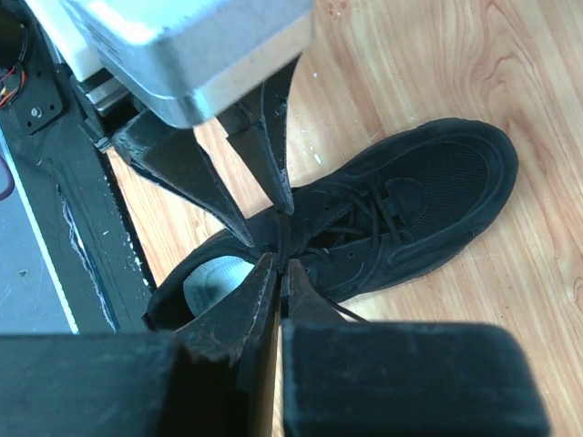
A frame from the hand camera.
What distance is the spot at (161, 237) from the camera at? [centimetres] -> 40.3 centimetres.
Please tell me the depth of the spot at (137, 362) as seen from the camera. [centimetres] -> 3.3 centimetres.
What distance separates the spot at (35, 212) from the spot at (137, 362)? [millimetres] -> 512 millimetres.
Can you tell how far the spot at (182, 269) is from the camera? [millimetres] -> 285 millimetres.
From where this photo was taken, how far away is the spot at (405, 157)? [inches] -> 9.8 inches.
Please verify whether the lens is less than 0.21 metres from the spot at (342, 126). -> Nope.
